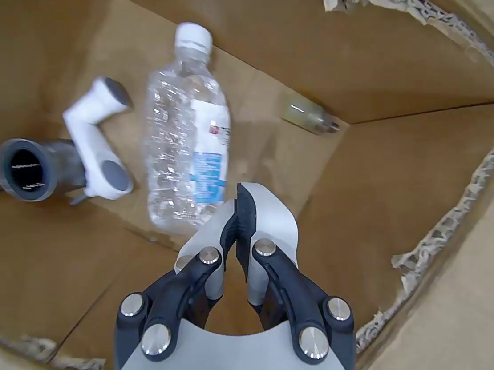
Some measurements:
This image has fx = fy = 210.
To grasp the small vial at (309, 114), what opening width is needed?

Best guess: 2.7 centimetres.

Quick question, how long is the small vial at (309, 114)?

Roughly 6.6 centimetres.

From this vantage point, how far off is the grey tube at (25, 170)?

About 17.1 centimetres from the camera.

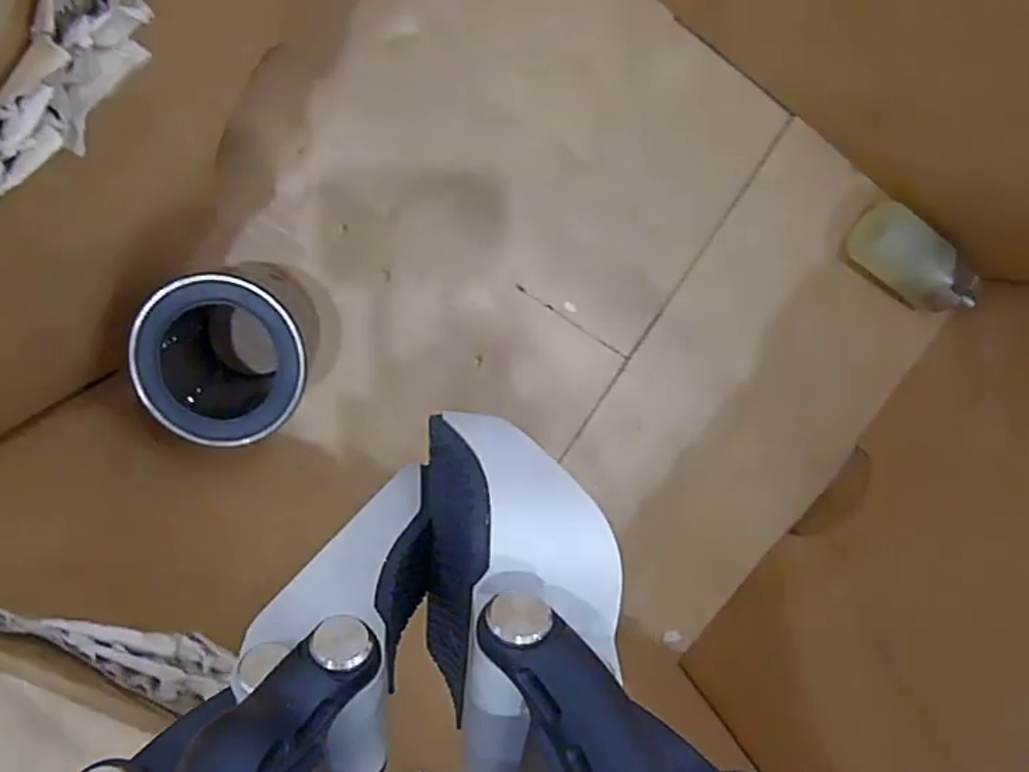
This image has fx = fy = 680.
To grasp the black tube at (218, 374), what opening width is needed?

Best guess: 5.2 centimetres.

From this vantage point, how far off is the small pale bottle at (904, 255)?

About 25.3 centimetres from the camera.

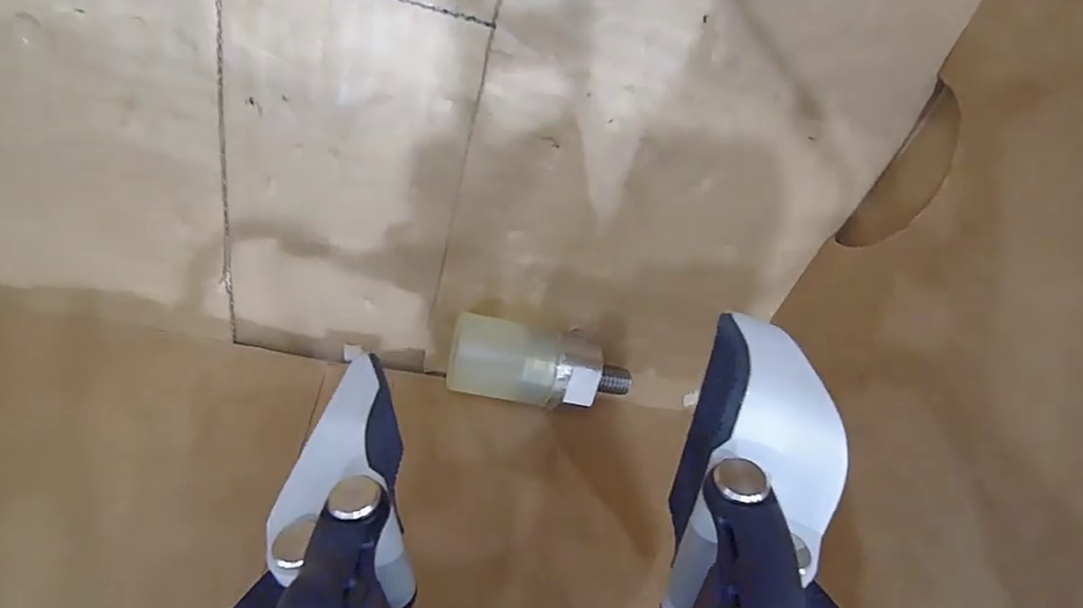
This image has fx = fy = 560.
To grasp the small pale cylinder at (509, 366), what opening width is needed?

Best guess: 2.4 centimetres.

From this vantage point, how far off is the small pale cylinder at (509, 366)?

About 17.2 centimetres from the camera.

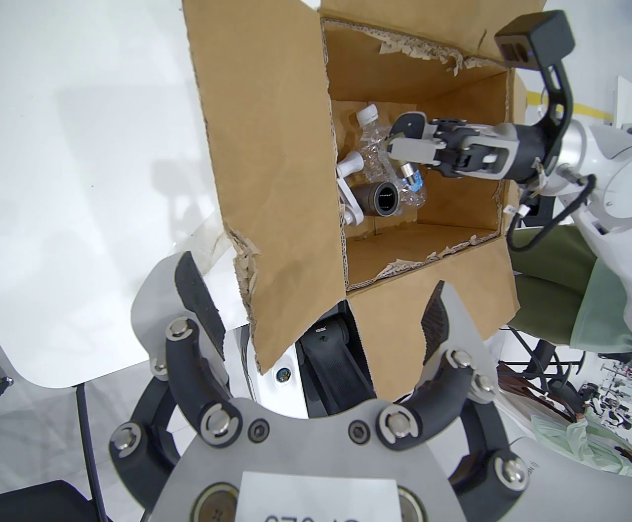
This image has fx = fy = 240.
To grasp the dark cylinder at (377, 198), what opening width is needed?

Best guess: 5.7 centimetres.

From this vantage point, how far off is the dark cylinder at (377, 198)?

About 33.0 centimetres from the camera.

